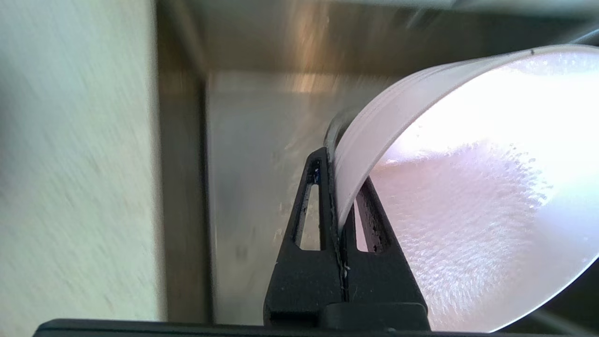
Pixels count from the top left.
**Question:** Looking at this photo, what's the depth of the wet plate at [467, 187]? Roughly is fine.
**Answer:** 7 inches

**Question:** How far does the point at [7, 160] lie from the point of view of this shot? Roughly is fine.
**Answer:** 8 inches

**Question:** Okay, the point at [491, 213] versus the point at [241, 178]: which one's closer to the camera?
**Answer:** the point at [491, 213]

**Question:** Can you measure the point at [83, 101] to the wet plate at [467, 187]? Roughly is fine.
**Answer:** 11 inches

**Question:** Checking: how far is the point at [57, 266] from my camera right now? Roughly is fine.
**Answer:** 8 inches

**Question:** If I'm looking through this camera, how far away is the point at [86, 14]? Roughly is fine.
**Answer:** 9 inches

**Question:** Give me the depth of the point at [226, 242]. Roughly is fine.
**Answer:** 18 inches

